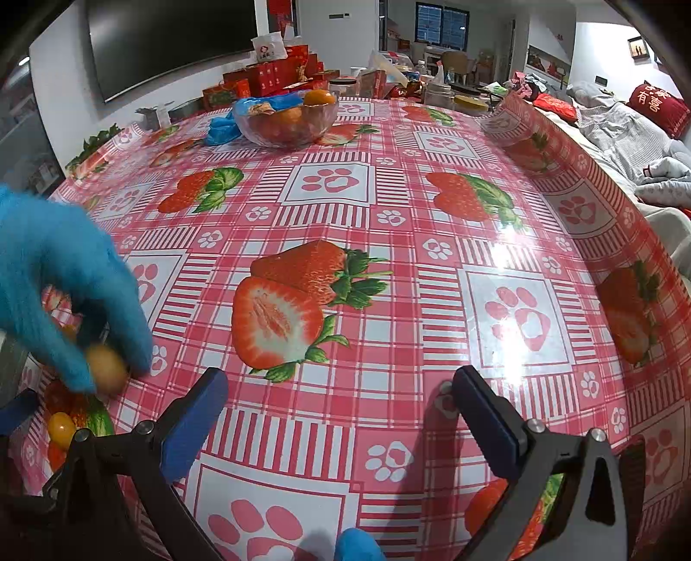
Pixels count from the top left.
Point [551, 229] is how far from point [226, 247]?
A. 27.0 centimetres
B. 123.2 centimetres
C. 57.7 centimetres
A.
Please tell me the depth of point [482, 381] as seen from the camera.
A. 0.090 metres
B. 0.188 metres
A.
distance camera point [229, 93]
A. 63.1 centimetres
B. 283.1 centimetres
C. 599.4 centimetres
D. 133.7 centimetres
D.
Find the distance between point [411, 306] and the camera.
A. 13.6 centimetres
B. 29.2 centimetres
A.
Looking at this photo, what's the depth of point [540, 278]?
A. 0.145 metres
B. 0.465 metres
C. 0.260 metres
A.
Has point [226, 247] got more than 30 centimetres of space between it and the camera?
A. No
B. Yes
A.
